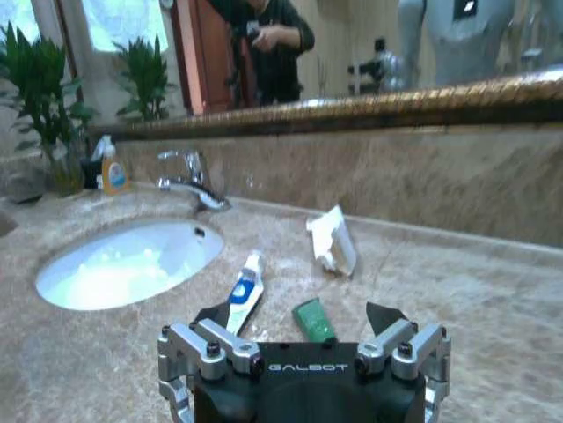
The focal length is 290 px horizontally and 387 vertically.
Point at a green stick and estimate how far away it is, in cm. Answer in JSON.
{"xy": [314, 319], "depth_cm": 32.0}
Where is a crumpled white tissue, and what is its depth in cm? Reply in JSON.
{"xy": [333, 241], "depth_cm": 39.1}
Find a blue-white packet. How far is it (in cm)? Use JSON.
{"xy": [242, 295], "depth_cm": 38.6}
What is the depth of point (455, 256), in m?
0.419
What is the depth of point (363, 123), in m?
0.527
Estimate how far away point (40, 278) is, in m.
0.553
